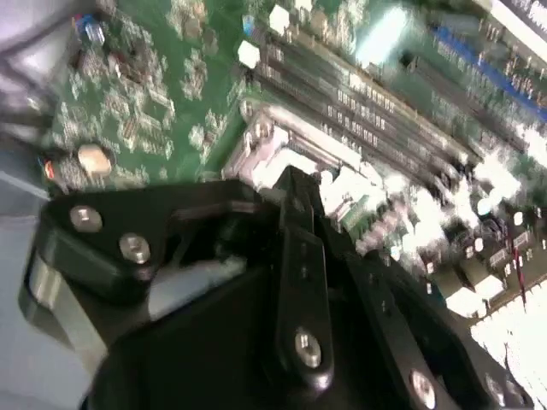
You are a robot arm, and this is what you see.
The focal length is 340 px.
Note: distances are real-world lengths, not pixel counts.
Question: How far is the spot at column 289, row 318 to the spot at column 444, row 392? A rough figure will do.
Answer: around 4 centimetres

Question: Tell me how far into the scene the spot at column 359, row 160 sits, measured from the camera. A rough figure will do.
Answer: around 21 centimetres

Question: Looking at this photo, what's the depth of the spot at column 303, row 316? A rough figure will do.
Answer: around 7 centimetres

Question: Which has more distance from the camera: the spot at column 444, row 392 or the spot at column 202, row 131?
Answer: the spot at column 202, row 131

Question: How much is the distance from the spot at column 303, row 316 to the spot at column 359, row 160? A rough figure will do.
Answer: around 15 centimetres

